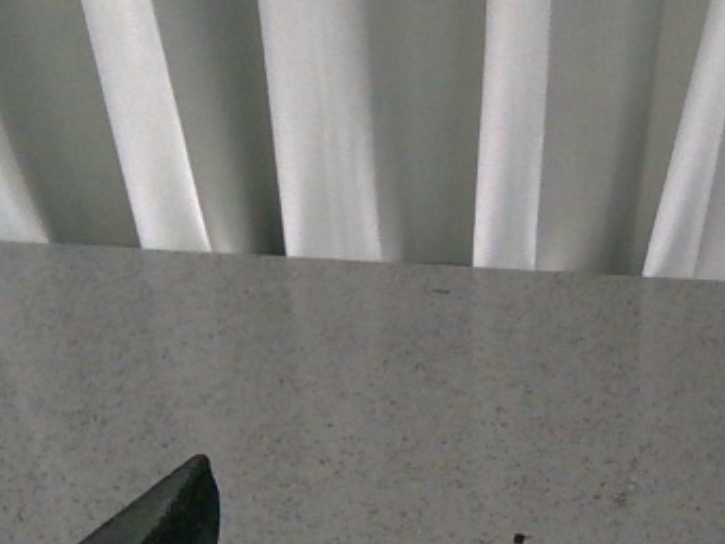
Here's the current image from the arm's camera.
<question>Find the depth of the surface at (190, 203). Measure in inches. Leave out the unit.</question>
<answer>26.9</answer>
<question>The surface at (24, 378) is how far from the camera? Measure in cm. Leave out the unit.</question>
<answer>57.4</answer>
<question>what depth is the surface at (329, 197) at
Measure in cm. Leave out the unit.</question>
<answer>66.3</answer>
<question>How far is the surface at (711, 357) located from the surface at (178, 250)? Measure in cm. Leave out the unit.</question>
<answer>42.1</answer>
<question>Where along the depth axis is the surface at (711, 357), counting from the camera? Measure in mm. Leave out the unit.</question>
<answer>550</answer>
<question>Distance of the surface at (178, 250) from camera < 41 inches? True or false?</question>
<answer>true</answer>
